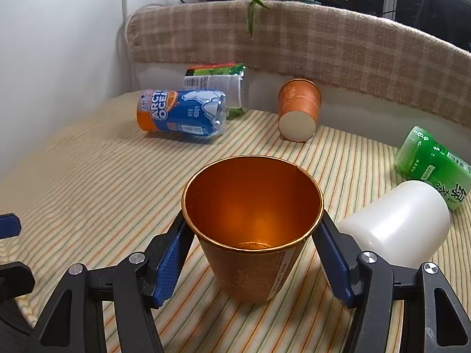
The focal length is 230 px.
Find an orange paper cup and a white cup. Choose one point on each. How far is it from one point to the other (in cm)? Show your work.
Orange paper cup: at (298, 97), depth ≈ 29.9 cm
White cup: at (404, 226), depth ≈ 11.7 cm
Gap across the image ≈ 13.0 cm
Depth gap = 29.9 - 11.7 = 18.2 cm
Straight-line distance = sqrt(gap across the image^2 + depth gap^2) = sqrt(13.0^2 + 18.2^2) = 22.4 cm
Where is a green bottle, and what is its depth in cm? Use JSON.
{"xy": [422, 160], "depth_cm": 22.2}
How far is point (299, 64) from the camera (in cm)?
35.6
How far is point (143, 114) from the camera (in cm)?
28.5
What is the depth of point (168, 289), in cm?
7.3
